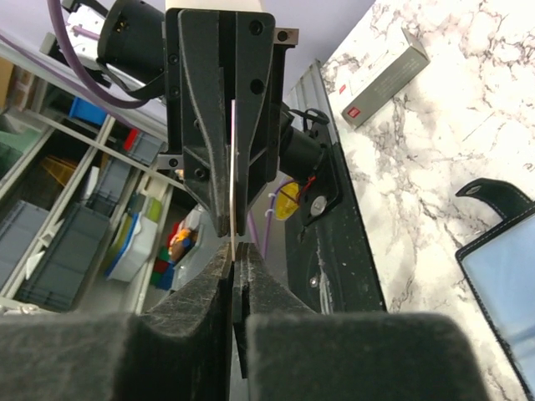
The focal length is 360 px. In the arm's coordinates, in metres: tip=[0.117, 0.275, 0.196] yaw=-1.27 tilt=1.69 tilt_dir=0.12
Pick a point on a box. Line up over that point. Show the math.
Box: pixel (401, 60)
Where the gripper would land: (498, 370)
Error right in the picture: about 0.087 m (measured parallel to the ground, though from here the point appears left of the landing spot)
Error up in the picture: about 0.307 m
Picture right, in the arm's axes = (cos(yaw), sin(yaw)) = (cos(-1.27), sin(-1.27)) = (0.296, -0.955)
Picture up, in the arm's axes = (-sin(yaw), cos(yaw)) = (0.955, 0.296)
Move = error right * picture right + error up * picture up = 0.087 * (0.296, -0.955) + 0.307 * (0.955, 0.296) = (0.319, 0.008) m
New position = tip + move = (0.117, 0.275) + (0.319, 0.008) = (0.436, 0.283) m
Length of the move = sqrt(0.319^2 + 0.008^2) = 0.319 m
Lined up already (within 0.02 m)? 0.319 >= 0.02, so no
